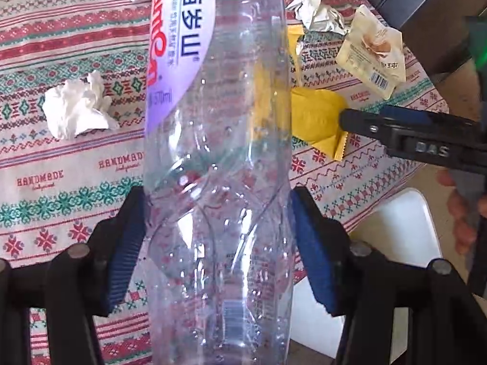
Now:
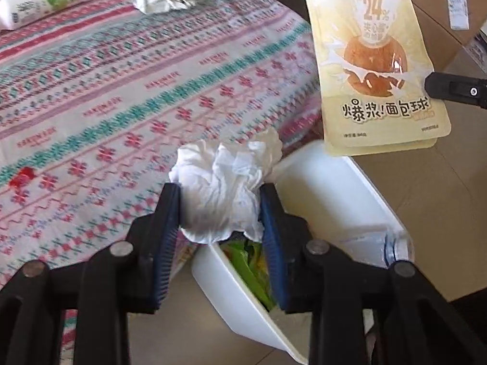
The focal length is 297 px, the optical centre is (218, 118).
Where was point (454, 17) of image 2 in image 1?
out of view
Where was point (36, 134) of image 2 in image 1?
hidden
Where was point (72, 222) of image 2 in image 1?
hidden
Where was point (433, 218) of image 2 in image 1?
hidden
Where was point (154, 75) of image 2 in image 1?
hidden
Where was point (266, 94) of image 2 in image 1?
hidden
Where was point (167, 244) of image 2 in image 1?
on the gripper
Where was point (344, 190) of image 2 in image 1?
[413, 233]
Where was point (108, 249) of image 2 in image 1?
on the gripper
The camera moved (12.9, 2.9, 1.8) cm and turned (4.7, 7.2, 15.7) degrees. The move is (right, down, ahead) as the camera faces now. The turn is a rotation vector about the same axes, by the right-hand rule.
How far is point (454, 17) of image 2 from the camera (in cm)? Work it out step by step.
Same point in image 1: out of view, so can't triangulate
Depth by eye ≈ 74.3 cm
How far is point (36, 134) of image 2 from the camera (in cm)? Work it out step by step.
Same point in image 1: hidden, so can't triangulate
Depth by eye ≈ 23.3 cm
